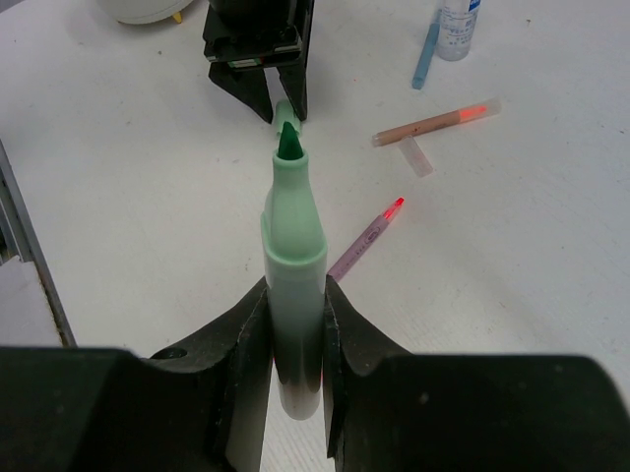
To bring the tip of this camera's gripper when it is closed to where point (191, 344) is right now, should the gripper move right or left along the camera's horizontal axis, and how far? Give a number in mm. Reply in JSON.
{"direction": "left", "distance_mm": 20}

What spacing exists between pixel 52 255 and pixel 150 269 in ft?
0.353

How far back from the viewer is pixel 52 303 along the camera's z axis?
1.155 ft

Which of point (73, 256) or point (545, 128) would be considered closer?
point (545, 128)

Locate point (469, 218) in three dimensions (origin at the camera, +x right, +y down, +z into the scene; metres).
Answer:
(0.127, -0.019, 0.318)

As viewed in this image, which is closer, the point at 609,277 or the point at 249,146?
the point at 609,277

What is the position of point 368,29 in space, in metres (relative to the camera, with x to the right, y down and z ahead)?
(0.058, -0.233, 0.420)

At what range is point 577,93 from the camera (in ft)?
1.146

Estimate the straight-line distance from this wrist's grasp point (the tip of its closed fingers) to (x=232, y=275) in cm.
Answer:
19.2

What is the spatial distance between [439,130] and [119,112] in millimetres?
345

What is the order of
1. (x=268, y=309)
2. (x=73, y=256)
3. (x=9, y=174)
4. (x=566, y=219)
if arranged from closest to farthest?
(x=268, y=309)
(x=566, y=219)
(x=73, y=256)
(x=9, y=174)

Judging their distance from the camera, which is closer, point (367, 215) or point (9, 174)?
point (367, 215)

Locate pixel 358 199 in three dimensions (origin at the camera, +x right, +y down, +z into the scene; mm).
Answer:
(38, -38, 340)

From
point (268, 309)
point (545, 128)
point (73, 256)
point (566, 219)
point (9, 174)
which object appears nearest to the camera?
point (268, 309)

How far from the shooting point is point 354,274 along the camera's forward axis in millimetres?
314

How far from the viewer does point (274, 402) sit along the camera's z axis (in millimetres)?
287

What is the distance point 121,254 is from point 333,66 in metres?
0.285

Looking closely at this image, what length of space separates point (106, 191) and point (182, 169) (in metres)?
0.082

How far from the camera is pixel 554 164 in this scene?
0.325 m

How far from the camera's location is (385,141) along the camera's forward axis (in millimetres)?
354

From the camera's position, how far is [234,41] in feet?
0.982

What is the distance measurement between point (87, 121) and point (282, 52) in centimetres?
26.8

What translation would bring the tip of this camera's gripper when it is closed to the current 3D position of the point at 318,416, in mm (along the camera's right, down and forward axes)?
(9, 110, 128)

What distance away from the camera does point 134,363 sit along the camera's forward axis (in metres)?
0.034

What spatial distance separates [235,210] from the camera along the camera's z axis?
1.165 feet

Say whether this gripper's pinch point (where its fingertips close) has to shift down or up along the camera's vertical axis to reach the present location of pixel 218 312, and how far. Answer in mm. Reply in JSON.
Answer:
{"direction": "down", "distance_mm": 42}

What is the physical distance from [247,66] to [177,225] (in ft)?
0.507
